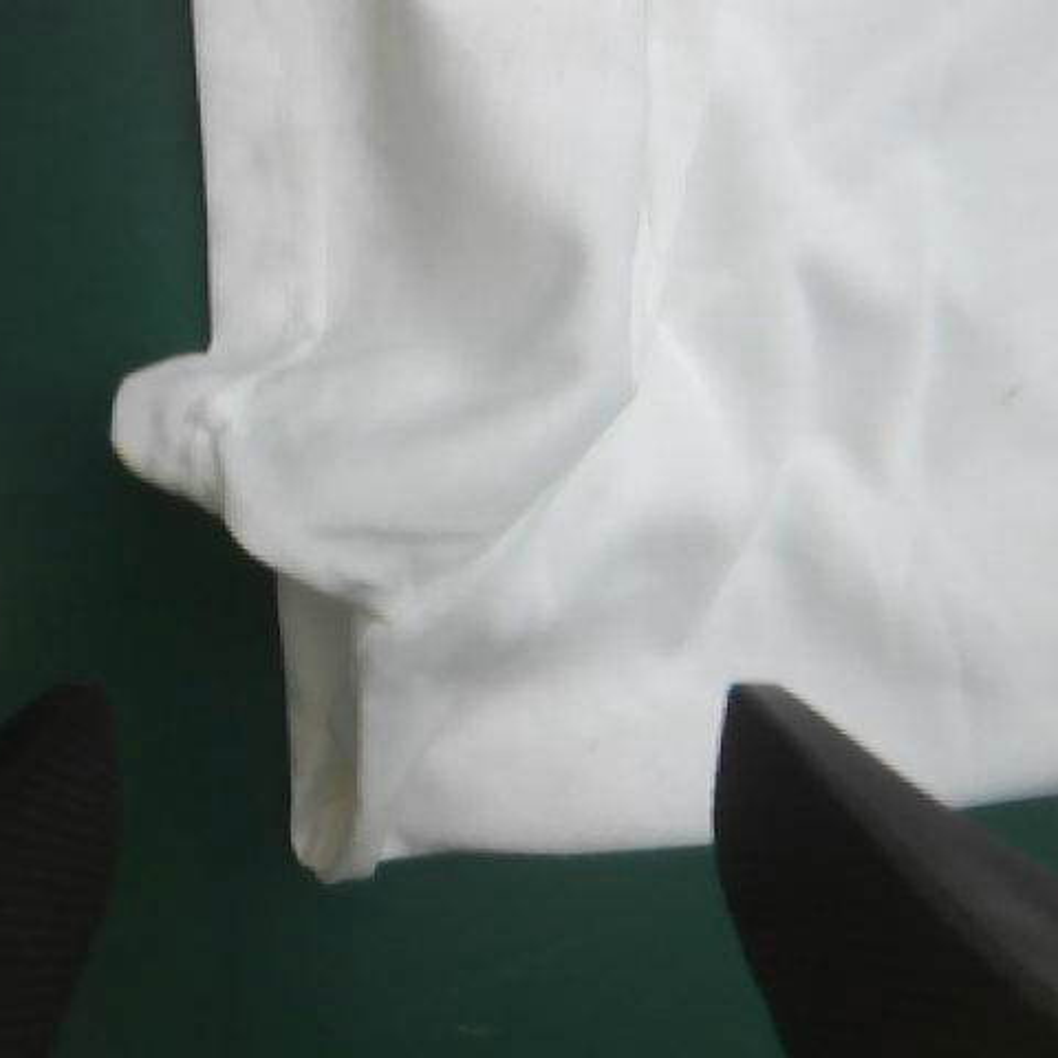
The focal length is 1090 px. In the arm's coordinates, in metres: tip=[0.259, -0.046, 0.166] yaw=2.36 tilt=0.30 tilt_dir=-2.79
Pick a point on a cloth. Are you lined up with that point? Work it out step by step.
Cloth: at (666, 358)
Where the gripper would land: (382, 652)
Gap right in the image ≈ 0.056 m
Gap up in the image ≈ 0.044 m
Image right, in the arm's axes = (cos(yaw), sin(yaw)) = (cos(2.36), sin(2.36)) = (-0.710, 0.704)
Image up, in the arm's axes = (-sin(yaw), cos(yaw)) = (-0.704, -0.710)
Move = gap right * image right + gap up * image up = 0.056 * (-0.710, 0.704) + 0.044 * (-0.704, -0.710) = (-0.071, 0.008) m
Goal = tip + move = (0.259, -0.046) + (-0.071, 0.008) = (0.188, -0.038) m
Distance to move = sqrt((-0.071)^2 + 0.008^2) = 0.071 m
Lined up (within 0.02 m)? 0.071 >= 0.02, so no
